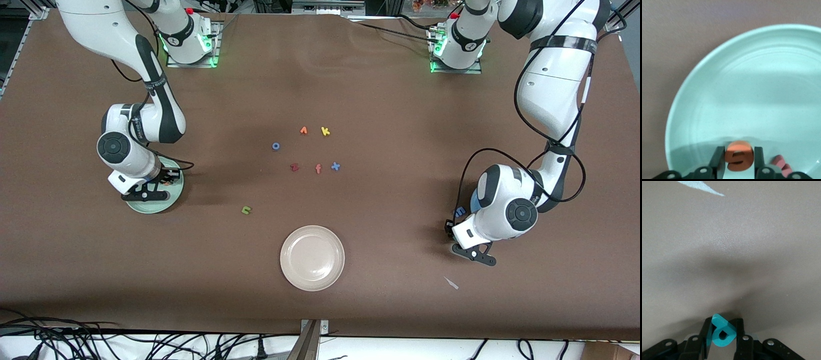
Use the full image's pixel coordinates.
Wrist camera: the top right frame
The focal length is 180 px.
Camera-to-spot at <691, 50> range?
0.158 metres
What's the camera's distance to the pale green plate at pixel <788, 97>?
0.165 metres
Estimate the real-world distance between the pale green plate at pixel <788, 97> and the spot at <806, 73>.
0.028 metres
Judging from the image, how far is the spot at <685, 26> from the spot at <691, 50>?
0.020 metres
What's the distance to the spot at <660, 68> from the camera position?
0.161 metres
Of the spot at <685, 26> and the spot at <768, 161>, which sits deeper in the scene?
The spot at <768, 161>
How far is the spot at <806, 73> from me, looking through this camera?
0.159 metres
